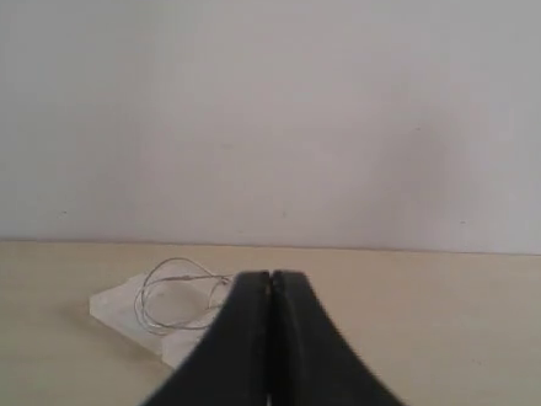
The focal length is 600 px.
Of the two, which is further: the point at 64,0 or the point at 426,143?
the point at 426,143

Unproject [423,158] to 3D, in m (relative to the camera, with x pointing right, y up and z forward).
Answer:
(0.192, 0.056, 0.756)

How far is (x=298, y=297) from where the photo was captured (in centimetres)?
10.5

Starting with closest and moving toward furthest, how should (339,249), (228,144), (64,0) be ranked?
(64,0)
(228,144)
(339,249)

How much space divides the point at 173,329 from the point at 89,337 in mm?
74

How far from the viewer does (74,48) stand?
2.060 feet

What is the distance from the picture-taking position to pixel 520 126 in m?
0.760

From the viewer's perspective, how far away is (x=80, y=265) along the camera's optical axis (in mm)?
655

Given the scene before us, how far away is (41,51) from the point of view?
62.0 cm

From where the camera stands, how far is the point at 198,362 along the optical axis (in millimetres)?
84

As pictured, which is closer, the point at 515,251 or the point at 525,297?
the point at 525,297

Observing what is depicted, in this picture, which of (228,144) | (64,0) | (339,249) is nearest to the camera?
(64,0)

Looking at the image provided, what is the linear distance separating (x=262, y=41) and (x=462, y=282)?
0.370 meters

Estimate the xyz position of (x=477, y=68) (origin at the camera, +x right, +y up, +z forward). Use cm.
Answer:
(24.9, 16.2, 71.9)

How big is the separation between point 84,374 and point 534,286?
1.752 ft

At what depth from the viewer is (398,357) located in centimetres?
57.1

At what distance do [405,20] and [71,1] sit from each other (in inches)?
14.38

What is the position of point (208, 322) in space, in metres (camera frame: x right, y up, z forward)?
(-0.058, -0.111, 0.579)

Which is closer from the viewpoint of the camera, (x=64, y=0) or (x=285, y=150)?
(x=64, y=0)

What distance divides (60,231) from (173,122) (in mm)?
181

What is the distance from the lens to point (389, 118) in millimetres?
727

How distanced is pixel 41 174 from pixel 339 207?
355mm

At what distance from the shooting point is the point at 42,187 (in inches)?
26.58
